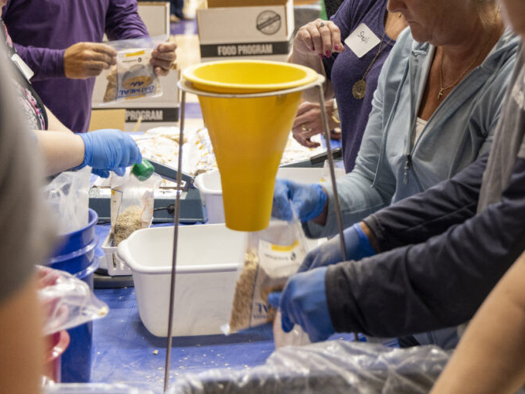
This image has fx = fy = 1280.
- What is the distance between the camera and the yellow plastic funnel at pixel 248,129, in cm? Just the number.
= 180
- Depth of the sealed meal packet at pixel 265,273 from the viewer, in cm? Just the number.
= 196
- Using depth, how far is the yellow plastic funnel at pixel 248,129 from the metal rod at pixel 333,175, in cm? Just the number.
= 26
- How much is the distance from pixel 255,215 to the sealed meal packet at pixel 265,273, in cm? Just the number.
= 13
- Of pixel 249,173 and pixel 456,141, which lies nearer to the camera?
= pixel 249,173
- I want to know how far the metal rod at pixel 333,175 is from the camera. (in cm) Just the number.
= 202
- If I'm looking through this camera, how far away is pixel 255,215, in cm? Just the number.
= 187
